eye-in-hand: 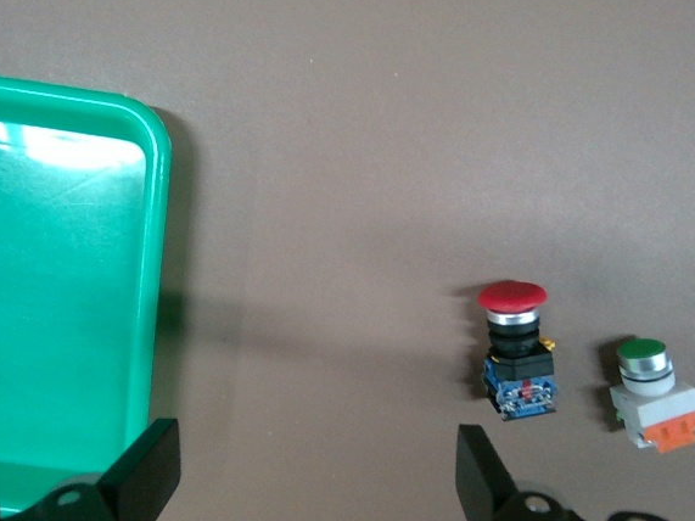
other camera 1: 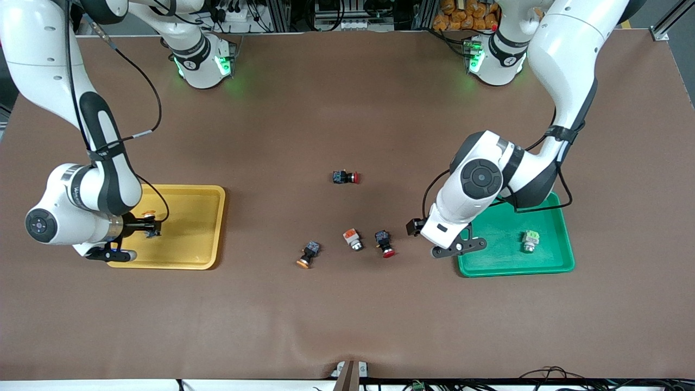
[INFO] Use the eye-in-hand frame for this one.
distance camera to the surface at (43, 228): 27.6 centimeters
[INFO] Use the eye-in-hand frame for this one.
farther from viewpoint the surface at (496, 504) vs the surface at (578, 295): the surface at (578, 295)
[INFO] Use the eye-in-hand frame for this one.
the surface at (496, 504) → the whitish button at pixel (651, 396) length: 22.2 centimeters
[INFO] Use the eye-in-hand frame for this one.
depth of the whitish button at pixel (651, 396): 27.6 centimeters
